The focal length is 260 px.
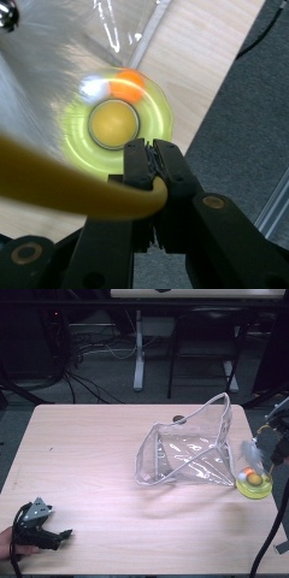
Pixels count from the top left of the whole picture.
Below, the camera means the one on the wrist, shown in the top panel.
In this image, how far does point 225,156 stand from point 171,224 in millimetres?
1003

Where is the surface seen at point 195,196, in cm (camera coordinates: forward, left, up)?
(7.6, -1.4, -1.5)

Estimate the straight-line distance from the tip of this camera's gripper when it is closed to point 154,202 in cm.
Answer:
3.4

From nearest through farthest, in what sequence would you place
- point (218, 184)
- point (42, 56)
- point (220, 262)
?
point (220, 262) < point (42, 56) < point (218, 184)

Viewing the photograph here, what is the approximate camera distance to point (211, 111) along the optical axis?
3.288 feet

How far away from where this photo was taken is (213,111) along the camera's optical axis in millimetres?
1003

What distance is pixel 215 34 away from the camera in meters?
0.309

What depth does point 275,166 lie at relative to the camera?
41.89 inches

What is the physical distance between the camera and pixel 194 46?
30.8 centimetres

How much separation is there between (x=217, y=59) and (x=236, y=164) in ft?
2.625

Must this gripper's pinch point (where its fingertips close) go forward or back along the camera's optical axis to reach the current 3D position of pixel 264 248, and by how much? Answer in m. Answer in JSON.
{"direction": "back", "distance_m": 0.056}

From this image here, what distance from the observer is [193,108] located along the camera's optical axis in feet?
1.044

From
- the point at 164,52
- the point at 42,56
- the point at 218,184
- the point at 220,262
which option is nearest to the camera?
the point at 220,262

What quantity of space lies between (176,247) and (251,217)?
1118 millimetres

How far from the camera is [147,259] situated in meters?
1.089

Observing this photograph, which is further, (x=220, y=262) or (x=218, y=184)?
(x=218, y=184)

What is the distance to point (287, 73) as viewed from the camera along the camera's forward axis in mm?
1012

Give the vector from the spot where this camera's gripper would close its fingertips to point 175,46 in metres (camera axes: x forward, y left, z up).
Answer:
(0.192, -0.034, 0.120)

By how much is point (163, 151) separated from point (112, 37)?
228 millimetres

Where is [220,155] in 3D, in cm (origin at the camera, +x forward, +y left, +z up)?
(103.3, -29.2, -4.4)

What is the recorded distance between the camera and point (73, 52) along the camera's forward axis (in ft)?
0.950

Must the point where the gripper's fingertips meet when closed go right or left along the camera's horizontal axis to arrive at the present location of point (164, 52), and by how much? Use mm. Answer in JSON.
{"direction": "right", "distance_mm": 22}

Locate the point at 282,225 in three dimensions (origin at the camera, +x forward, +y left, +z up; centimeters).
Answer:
(110.4, -55.9, -33.2)

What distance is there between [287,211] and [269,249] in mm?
1202

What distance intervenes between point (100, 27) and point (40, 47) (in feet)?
0.232

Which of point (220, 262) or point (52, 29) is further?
point (52, 29)

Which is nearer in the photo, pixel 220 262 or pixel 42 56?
pixel 220 262
